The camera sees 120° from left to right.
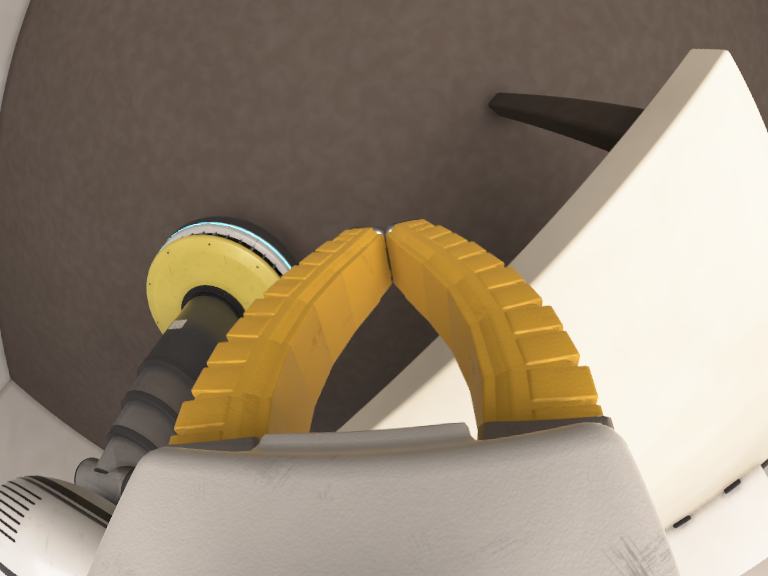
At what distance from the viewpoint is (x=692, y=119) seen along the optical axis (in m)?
0.179

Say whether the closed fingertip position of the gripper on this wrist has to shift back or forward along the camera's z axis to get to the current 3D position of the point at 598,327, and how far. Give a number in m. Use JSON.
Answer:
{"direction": "forward", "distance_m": 0.105}

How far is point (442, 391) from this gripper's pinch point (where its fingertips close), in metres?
0.185

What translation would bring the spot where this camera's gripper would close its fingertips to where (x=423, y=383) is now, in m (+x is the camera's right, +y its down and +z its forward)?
(0.032, 0.100, 0.145)

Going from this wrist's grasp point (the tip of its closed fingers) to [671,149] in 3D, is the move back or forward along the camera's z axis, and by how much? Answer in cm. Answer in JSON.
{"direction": "forward", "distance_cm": 2.5}

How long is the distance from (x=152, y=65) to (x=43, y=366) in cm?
188.3

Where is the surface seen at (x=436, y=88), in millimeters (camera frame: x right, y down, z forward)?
(133, -505, 827)

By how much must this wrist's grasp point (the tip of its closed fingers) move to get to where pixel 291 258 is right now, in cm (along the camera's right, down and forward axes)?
(-23.3, -5.7, 72.3)

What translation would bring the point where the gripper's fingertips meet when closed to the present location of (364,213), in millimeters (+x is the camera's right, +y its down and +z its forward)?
(-57, -192, 841)

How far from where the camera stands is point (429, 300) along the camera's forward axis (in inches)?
5.09

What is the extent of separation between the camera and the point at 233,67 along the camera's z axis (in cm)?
79.7

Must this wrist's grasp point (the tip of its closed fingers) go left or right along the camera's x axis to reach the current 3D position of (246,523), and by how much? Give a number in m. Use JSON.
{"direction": "left", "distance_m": 0.021}

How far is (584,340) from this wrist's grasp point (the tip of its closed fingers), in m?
0.212

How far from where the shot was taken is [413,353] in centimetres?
126.0

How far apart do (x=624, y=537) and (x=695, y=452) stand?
0.649 metres

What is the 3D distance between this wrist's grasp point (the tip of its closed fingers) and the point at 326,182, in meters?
0.857

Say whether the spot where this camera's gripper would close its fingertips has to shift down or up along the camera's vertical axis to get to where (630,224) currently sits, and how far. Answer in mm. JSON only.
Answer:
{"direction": "up", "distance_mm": 31}

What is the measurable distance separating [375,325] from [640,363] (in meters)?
0.952

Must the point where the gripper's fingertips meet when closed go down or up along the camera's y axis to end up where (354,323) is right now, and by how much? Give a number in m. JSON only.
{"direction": "down", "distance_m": 0.030}

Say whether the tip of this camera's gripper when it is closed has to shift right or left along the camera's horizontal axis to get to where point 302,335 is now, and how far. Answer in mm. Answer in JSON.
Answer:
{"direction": "left", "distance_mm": 26}
